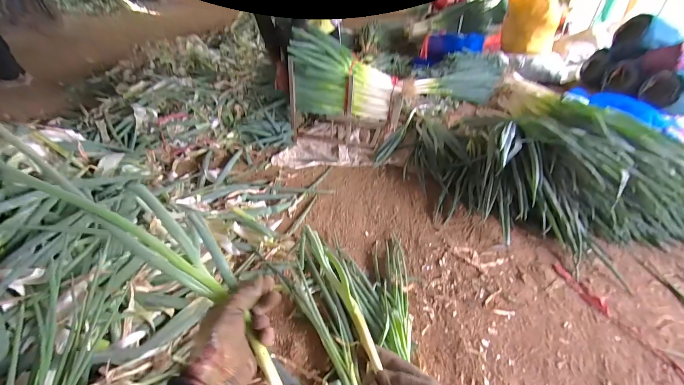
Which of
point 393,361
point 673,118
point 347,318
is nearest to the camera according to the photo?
point 393,361

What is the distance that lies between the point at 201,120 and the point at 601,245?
209.7 cm

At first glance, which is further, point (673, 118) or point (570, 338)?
point (673, 118)

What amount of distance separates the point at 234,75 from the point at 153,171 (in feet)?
3.600

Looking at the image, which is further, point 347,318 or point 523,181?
point 523,181

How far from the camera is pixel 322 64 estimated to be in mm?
1532

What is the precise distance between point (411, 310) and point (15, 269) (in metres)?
1.050

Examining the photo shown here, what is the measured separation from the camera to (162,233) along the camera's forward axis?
38.89 inches

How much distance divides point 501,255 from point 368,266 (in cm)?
52.3

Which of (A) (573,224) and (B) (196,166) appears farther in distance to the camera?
(B) (196,166)

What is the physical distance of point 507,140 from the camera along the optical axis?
1261mm

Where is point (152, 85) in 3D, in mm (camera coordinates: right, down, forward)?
(-1222, -691, 1864)

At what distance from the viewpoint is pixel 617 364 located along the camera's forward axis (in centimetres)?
81.4

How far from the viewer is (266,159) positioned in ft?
5.336

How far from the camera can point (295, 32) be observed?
1.510 metres

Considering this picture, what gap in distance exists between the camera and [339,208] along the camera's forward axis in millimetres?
1321

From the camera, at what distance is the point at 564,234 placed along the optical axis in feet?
3.683

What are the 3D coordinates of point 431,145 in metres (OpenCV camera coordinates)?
(0.490, -0.259, 1.593)

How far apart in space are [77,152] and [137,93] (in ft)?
2.538

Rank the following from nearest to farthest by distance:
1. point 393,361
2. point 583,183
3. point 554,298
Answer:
1. point 393,361
2. point 554,298
3. point 583,183

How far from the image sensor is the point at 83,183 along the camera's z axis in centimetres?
102.5

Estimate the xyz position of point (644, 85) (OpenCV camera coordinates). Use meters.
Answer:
(2.075, -0.732, 1.984)

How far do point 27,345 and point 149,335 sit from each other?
232 mm
